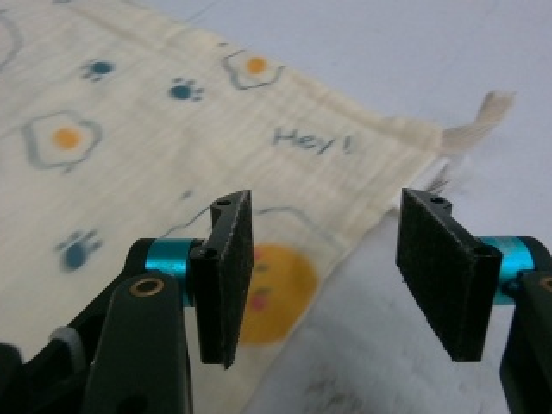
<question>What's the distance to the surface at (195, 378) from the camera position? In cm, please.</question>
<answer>11.2 cm</answer>
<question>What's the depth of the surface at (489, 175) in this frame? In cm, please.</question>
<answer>15.0 cm</answer>
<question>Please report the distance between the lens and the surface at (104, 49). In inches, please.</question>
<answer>7.7 in</answer>
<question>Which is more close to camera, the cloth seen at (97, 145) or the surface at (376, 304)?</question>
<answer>the surface at (376, 304)</answer>
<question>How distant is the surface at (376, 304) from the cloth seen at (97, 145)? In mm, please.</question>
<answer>129 mm</answer>
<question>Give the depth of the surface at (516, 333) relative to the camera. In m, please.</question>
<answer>0.065 m</answer>
